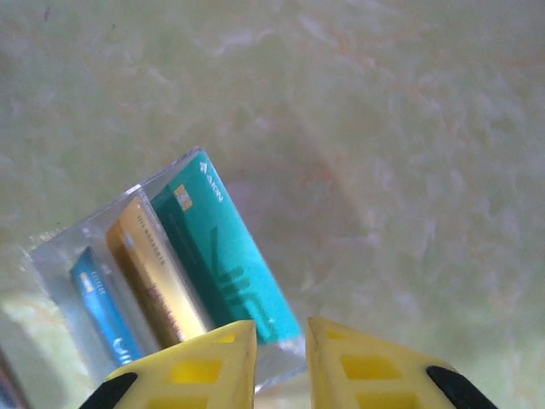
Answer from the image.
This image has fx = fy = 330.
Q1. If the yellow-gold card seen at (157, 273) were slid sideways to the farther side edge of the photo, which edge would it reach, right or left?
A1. right

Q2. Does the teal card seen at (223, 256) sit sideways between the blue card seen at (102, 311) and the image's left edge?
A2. no

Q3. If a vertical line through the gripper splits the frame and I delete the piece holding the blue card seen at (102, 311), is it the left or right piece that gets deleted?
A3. left

